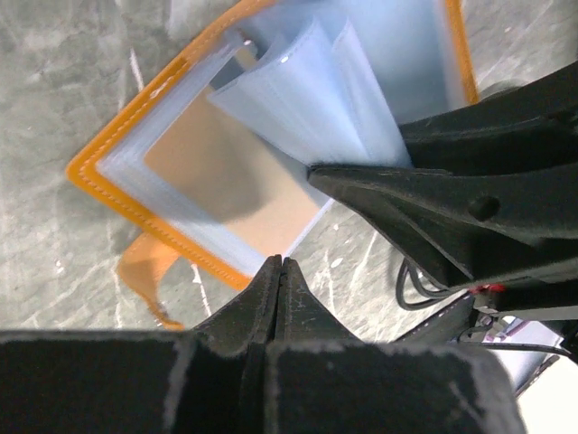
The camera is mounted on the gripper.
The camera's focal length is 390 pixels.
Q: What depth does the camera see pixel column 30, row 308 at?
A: roughly 15.4 centimeters
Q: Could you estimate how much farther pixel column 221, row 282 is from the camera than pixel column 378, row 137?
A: roughly 5.9 centimeters
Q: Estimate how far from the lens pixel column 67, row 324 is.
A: roughly 16.6 centimeters
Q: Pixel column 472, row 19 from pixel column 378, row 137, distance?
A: roughly 11.9 centimeters
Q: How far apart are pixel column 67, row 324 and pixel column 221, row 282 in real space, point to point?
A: roughly 7.0 centimeters
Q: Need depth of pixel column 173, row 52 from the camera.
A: roughly 13.6 centimeters
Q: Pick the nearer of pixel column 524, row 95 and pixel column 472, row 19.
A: pixel column 524, row 95
